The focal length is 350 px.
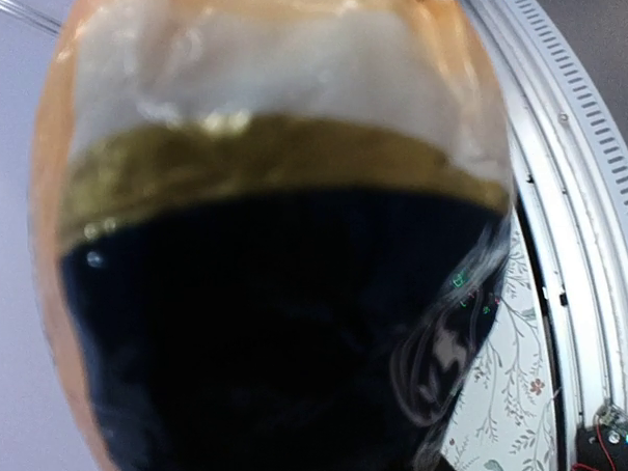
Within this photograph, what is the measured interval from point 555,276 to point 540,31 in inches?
11.37

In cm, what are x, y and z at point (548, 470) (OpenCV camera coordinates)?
(22.0, 22.1, 23.1)

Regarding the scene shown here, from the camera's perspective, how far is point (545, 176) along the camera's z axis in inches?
11.68

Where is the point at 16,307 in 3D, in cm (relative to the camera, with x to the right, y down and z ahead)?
(-54.8, 13.4, 48.3)

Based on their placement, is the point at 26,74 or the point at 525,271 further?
the point at 26,74

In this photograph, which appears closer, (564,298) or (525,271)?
(564,298)

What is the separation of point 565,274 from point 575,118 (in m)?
0.161

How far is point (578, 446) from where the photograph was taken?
0.706ft

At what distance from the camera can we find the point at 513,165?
1.052ft

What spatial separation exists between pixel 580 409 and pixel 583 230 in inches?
6.54

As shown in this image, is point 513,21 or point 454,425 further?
point 513,21

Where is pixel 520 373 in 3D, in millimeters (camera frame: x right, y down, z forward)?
(193, 130, 275)

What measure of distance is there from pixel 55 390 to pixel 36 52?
0.768m

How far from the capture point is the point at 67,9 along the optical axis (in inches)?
24.16

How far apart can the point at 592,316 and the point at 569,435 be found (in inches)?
4.41

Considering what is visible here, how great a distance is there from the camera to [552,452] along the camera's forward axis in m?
0.234

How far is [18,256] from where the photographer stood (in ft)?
1.671

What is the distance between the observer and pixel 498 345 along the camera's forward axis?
294 mm

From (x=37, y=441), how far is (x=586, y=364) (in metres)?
0.812

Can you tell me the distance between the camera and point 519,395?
0.270 m

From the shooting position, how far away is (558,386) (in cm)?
25.0

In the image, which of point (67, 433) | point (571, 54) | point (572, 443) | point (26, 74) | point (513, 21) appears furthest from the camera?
point (26, 74)

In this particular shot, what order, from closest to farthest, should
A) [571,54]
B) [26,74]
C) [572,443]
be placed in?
1. [572,443]
2. [571,54]
3. [26,74]
